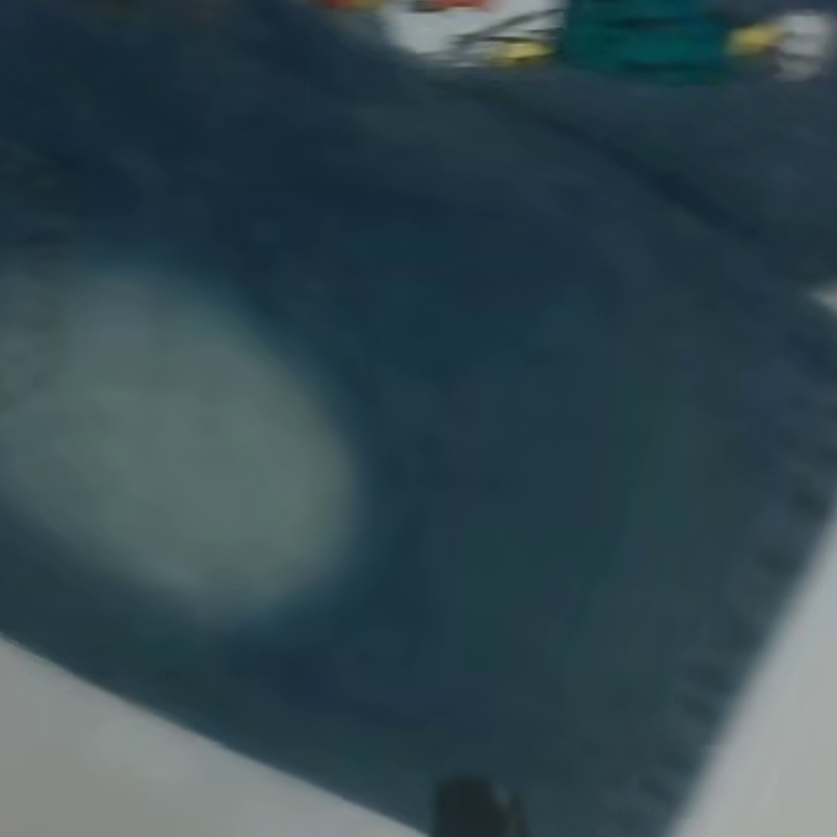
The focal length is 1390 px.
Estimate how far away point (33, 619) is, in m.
0.46
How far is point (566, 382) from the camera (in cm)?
42.8
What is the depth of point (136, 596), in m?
0.45
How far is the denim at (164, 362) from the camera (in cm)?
46.9
